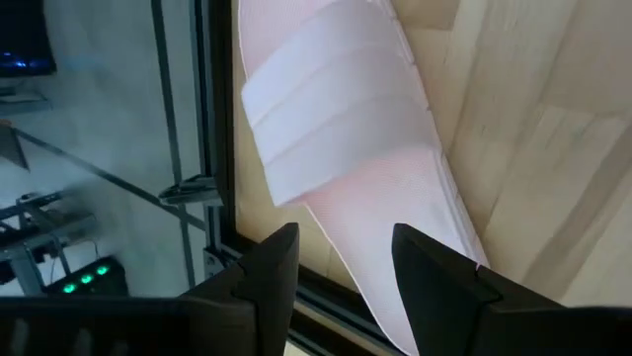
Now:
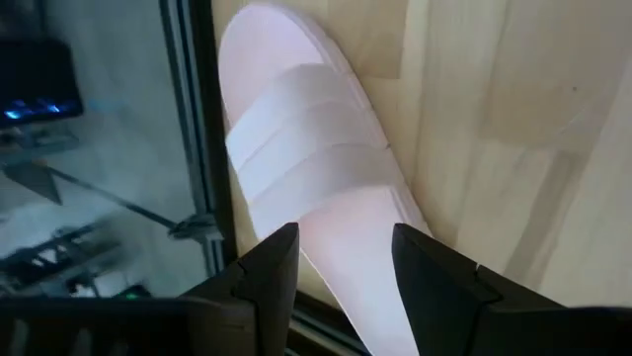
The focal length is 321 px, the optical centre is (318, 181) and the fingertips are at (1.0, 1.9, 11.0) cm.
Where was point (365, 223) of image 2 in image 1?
[392, 195]
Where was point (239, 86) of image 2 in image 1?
[261, 29]
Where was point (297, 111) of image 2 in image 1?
[335, 55]
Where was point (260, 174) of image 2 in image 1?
[278, 133]
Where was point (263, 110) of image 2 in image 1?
[289, 56]
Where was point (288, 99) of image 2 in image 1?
[326, 41]
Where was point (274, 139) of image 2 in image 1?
[298, 92]
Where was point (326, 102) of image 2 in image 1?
[371, 47]
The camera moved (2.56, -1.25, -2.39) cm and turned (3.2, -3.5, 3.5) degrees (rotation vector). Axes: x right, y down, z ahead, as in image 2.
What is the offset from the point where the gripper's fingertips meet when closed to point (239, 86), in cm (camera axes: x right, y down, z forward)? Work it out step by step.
In image 1: (261, 29)
Lens distortion: small
With the camera's turn undone = (261, 29) rotated by (-3.2, 3.5, -3.5) degrees = (274, 55)
Parallax in x = 274 - 239 = 35 px
Pixels from centre = 274 - 318 = -44 px
Depth = (focal length * move right - pixels from centre * move ahead) / parallax = (321 * 2.56 - (-44) * (-2.39)) / 35 = (821.76 - 105.16) / 35 = 716.6 / 35 = 20.5 cm
Right of the camera = (x - centre x) * depth / focal length = (239 - 318) * 20.5 / 321 = -5.0 cm
Down from the camera = (y - centre y) * depth / focal length = (86 - 181) * 20.5 / 321 = -6.1 cm
From the fingertips = (right, down, depth) - fingertips = (-5.0, -6.1, 20.5) - (1.0, 1.9, 11.0) = (-6.0, -8.0, 9.5) cm
Between the fingers? no
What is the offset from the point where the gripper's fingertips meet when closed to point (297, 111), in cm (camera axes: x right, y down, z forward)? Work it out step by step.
In image 1: (335, 55)
Lens distortion: small
With the camera's turn undone = (335, 55) rotated by (-3.2, 3.5, -3.5) degrees = (347, 73)
Parallax in x = 347 - 297 = 50 px
Pixels from centre = 347 - 318 = 29 px
Depth = (focal length * move right - pixels from centre * move ahead) / parallax = (321 * 2.56 - 29 * (-2.39)) / 50 = (821.76 - (-69.31)) / 50 = 891.07 / 50 = 17.8 cm
Right of the camera = (x - centre x) * depth / focal length = (297 - 318) * 17.8 / 321 = -1.2 cm
Down from the camera = (y - centre y) * depth / focal length = (111 - 181) * 17.8 / 321 = -3.9 cm
From the fingertips = (right, down, depth) - fingertips = (-1.2, -3.9, 17.8) - (1.0, 1.9, 11.0) = (-2.2, -5.8, 6.8) cm
Between the fingers? no
